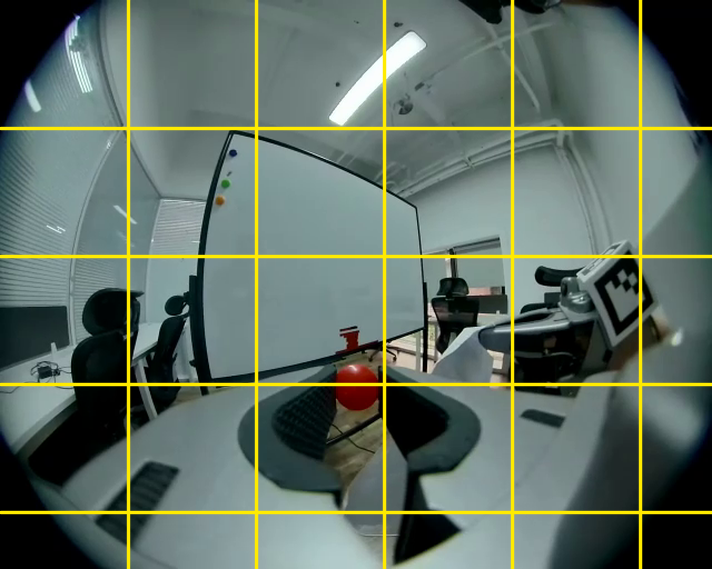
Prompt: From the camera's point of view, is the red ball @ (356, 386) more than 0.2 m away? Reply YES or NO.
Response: NO.

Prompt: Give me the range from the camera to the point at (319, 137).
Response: 2.17 m.

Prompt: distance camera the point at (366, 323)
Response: 0.77 m.

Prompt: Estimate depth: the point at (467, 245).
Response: 2.18 m.

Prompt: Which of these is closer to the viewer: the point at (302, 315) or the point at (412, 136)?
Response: The point at (302, 315).

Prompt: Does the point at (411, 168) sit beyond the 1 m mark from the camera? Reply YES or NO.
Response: YES.

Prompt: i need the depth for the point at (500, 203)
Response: 1.71 m.

